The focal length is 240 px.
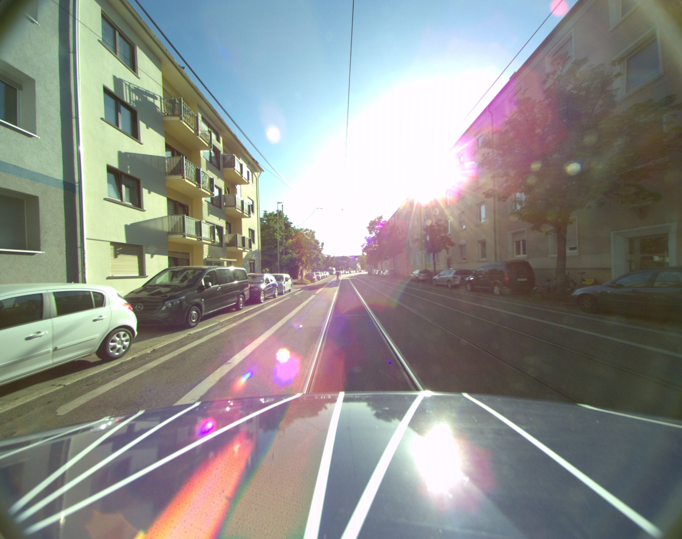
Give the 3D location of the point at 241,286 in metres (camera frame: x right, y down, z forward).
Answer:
(-4.31, 0.61, 10.20)

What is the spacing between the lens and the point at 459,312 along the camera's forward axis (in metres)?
8.89

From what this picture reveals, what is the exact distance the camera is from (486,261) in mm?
19578

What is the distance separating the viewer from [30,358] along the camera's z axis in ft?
10.9

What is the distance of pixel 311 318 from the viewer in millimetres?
8775

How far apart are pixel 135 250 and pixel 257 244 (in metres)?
13.5

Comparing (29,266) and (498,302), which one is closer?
(29,266)

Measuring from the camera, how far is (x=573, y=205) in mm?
9349

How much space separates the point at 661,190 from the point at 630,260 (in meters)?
2.81

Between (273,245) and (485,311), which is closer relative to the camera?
(485,311)

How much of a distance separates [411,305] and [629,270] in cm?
919

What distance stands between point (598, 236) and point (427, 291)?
882cm

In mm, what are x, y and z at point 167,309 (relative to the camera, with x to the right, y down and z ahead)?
(-4751, 1008, 6510)

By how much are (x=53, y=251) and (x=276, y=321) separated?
643 cm

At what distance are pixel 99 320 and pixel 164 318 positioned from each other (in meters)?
2.17

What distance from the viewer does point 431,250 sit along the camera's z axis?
23.2 metres

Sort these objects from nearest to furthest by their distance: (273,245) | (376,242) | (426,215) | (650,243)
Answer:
1. (650,243)
2. (273,245)
3. (426,215)
4. (376,242)

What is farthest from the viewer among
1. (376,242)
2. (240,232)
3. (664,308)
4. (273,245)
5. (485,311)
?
(376,242)

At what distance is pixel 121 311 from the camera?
480 cm

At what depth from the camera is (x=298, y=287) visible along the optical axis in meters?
25.3

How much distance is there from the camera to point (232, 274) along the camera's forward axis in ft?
32.0

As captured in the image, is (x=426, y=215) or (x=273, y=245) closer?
(x=273, y=245)

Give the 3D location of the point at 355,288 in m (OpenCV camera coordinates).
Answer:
(1.12, 1.46, 21.16)
